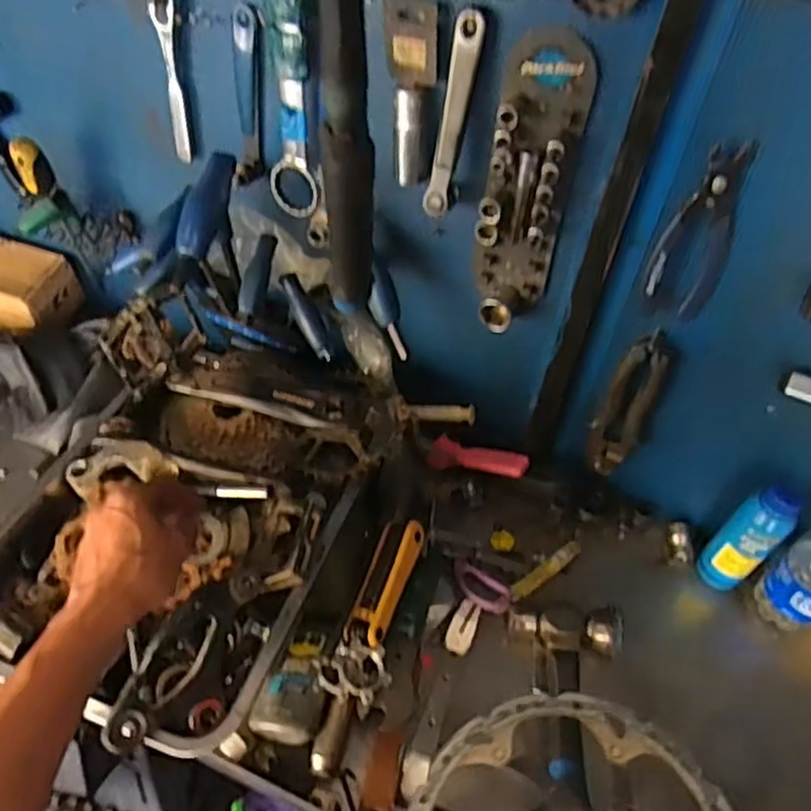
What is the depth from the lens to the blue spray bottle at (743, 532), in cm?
73.1
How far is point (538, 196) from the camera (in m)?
0.589
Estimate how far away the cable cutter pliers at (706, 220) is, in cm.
58.1
